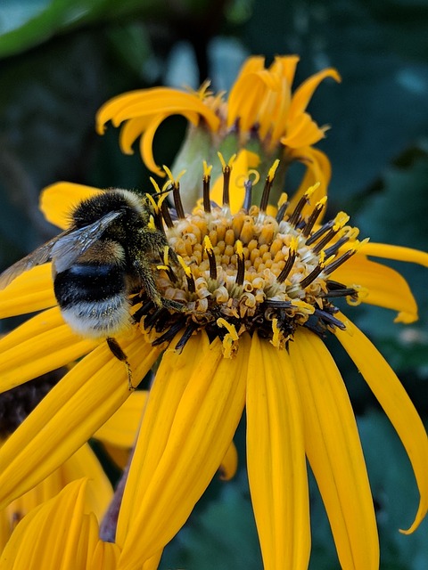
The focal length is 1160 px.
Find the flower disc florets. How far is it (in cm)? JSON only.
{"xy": [249, 270], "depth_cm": 13.5}
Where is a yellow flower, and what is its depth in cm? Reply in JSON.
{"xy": [232, 123], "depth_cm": 16.0}
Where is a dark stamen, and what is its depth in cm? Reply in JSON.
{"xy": [226, 184], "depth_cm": 14.5}
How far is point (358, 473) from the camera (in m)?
0.12
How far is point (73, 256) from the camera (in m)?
0.12
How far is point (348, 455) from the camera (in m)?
0.12
